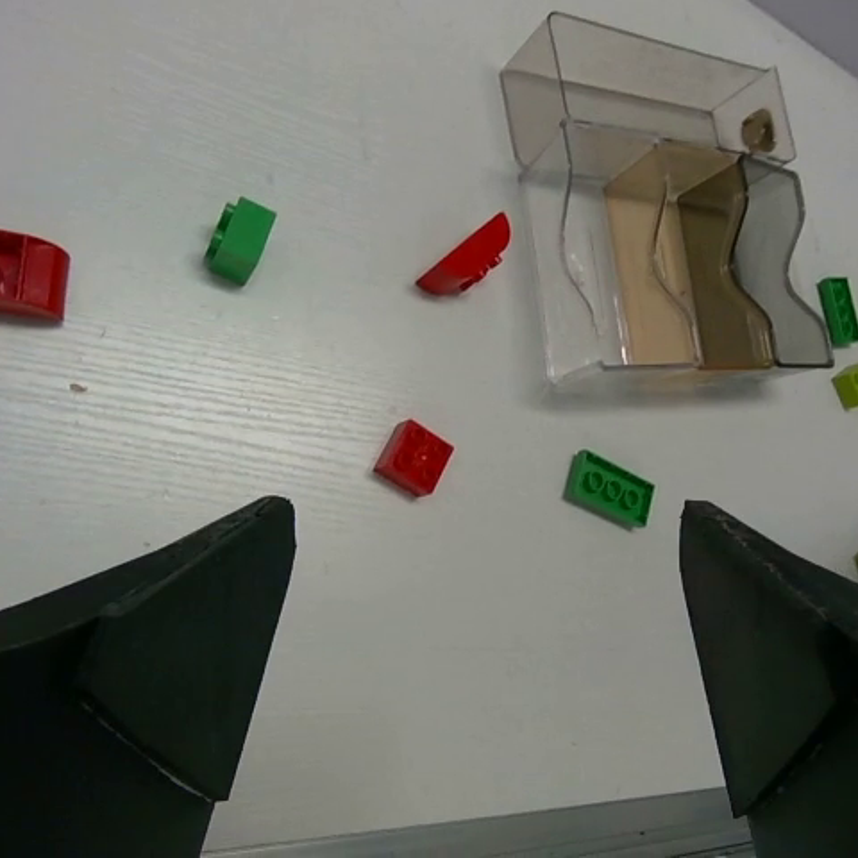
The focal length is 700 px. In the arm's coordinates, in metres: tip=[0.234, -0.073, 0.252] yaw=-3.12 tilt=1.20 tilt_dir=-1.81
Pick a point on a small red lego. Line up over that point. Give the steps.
Small red lego: pixel (417, 456)
Going straight down, the gripper lands at: (229, 562)
Offset right in the image ≈ 0.090 m
Offset up in the image ≈ 0.060 m
Image right, in the arm's axes = (cos(yaw), sin(yaw)) = (cos(-3.12), sin(-3.12)) = (-1.000, -0.022)
Image up, in the arm's axes = (-sin(yaw), cos(yaw)) = (0.022, -1.000)
Move = offset right · image right + offset up · image up = 0.090 · (-1.000, -0.022) + 0.060 · (0.022, -1.000) = (-0.089, -0.062) m
New position = tip + move = (0.234, -0.073) + (-0.089, -0.062) = (0.145, -0.135) m
Length of the move = √((-0.089)² + (-0.062)²) = 0.108 m
Already lined up (within 0.02 m)? 0.108 ≥ 0.02, so no
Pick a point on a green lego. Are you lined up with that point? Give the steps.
Green lego: pixel (599, 487)
Going straight down, the gripper lands at: (229, 562)
Offset right in the image ≈ 0.226 m
Offset up in the image ≈ 0.056 m
Image right, in the arm's axes = (cos(yaw), sin(yaw)) = (cos(-3.12), sin(-3.12)) = (-1.000, -0.022)
Image up, in the arm's axes = (-sin(yaw), cos(yaw)) = (0.022, -1.000)
Move = offset right · image right + offset up · image up = 0.226 · (-1.000, -0.022) + 0.056 · (0.022, -1.000) = (-0.225, -0.061) m
New position = tip + move = (0.234, -0.073) + (-0.225, -0.061) = (0.009, -0.134) m
Length of the move = √((-0.225)² + (-0.061)²) = 0.233 m
Lined up (within 0.02 m)? 0.233 ≥ 0.02, so no
